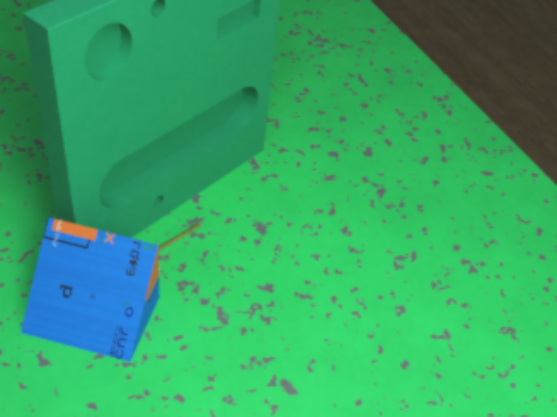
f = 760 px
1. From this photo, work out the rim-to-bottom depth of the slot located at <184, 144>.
1.8 centimeters.
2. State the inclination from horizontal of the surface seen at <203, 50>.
90 deg.
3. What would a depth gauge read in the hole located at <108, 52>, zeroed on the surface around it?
1.1 centimeters.
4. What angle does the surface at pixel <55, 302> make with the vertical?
47 deg.
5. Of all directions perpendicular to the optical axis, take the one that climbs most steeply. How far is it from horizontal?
46 deg.
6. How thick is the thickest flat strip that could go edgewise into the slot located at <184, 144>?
4.6 centimeters.
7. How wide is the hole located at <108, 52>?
4.0 centimeters.
